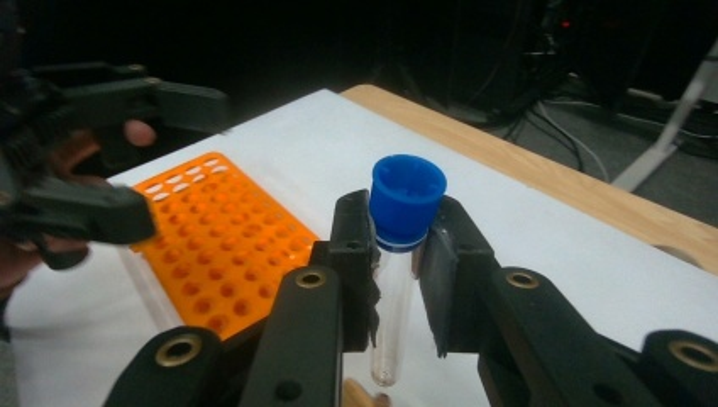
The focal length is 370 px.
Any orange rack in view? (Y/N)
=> Y
